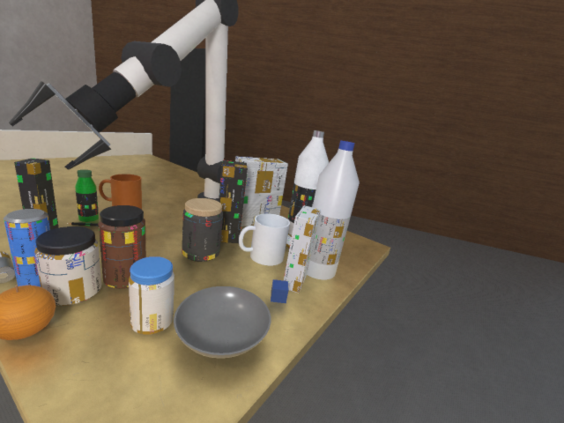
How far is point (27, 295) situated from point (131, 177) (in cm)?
53.1

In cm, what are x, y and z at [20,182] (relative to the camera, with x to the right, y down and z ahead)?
(-54.4, -6.0, 57.8)

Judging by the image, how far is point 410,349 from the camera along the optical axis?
141.6 centimetres

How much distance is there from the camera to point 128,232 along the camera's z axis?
47.6 centimetres

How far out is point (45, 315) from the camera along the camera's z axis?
1.271ft

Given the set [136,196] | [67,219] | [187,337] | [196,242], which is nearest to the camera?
[187,337]

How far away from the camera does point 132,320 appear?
42.0 centimetres

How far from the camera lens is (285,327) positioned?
48.8 cm

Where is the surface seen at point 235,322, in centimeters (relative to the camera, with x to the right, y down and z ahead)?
(-7.9, 19.1, 47.4)

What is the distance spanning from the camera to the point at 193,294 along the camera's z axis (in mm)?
476

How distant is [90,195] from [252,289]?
0.495 metres

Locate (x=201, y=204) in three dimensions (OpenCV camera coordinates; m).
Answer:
(-0.181, -0.017, 0.625)

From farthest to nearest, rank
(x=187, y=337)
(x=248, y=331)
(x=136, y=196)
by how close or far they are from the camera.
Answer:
1. (x=136, y=196)
2. (x=248, y=331)
3. (x=187, y=337)

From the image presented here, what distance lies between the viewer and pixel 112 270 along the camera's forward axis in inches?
19.41

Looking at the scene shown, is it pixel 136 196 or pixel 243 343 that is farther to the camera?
pixel 136 196

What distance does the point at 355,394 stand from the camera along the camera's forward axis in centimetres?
113.7

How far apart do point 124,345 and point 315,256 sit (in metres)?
0.391

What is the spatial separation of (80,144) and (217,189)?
81.5 cm

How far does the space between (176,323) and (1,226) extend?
0.560 meters

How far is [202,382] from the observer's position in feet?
1.221

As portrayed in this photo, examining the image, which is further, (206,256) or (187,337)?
(206,256)

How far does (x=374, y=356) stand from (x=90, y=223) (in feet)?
4.303
